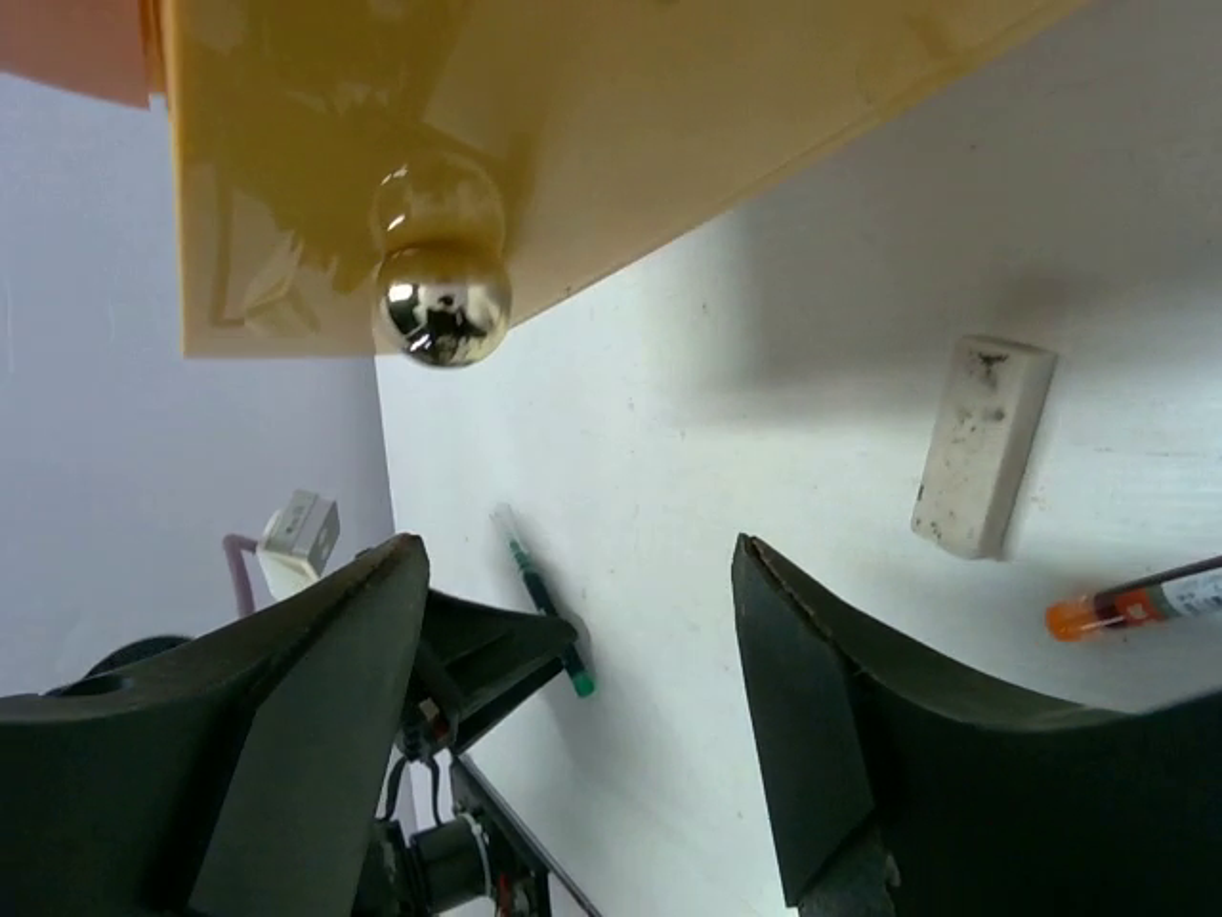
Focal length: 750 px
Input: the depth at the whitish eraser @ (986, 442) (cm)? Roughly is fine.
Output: Roughly 18 centimetres.
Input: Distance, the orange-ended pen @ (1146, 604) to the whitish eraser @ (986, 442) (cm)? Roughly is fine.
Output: It comes to 5 centimetres.
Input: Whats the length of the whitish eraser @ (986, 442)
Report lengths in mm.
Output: 55 millimetres end to end.
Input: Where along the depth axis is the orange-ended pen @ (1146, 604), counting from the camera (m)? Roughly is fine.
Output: About 0.16 metres from the camera.
